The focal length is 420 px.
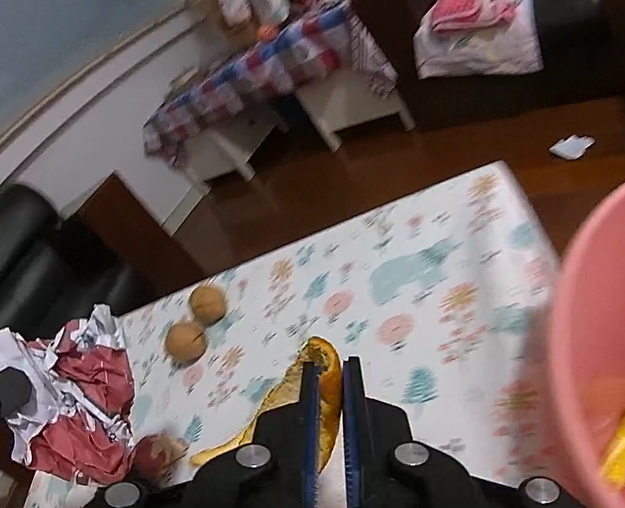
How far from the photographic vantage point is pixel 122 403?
17.1 centimetres

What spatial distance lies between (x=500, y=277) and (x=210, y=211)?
1.980 meters

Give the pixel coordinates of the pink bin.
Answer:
(588, 292)

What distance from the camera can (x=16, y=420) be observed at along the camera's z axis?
151mm

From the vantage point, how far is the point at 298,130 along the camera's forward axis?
217.7 centimetres

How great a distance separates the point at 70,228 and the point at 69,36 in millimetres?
1228

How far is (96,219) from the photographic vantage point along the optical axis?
1097 mm

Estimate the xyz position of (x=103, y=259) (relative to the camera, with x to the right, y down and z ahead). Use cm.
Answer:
(-64.8, 1.5, 120.4)

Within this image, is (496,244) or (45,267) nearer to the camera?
(496,244)

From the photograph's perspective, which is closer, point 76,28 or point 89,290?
point 89,290

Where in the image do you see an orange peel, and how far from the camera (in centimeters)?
(320,361), 11.8 centimeters

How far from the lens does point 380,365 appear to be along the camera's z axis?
24.7 centimetres

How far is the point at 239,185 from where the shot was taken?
2.101 metres

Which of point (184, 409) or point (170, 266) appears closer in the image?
point (184, 409)

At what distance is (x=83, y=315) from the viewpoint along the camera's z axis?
109.7cm

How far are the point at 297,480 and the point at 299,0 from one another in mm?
1902

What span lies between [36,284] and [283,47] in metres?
1.235

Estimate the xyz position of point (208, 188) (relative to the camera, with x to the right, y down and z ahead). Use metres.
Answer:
(-0.586, -0.365, 2.317)

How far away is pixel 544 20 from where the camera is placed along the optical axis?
0.911 metres
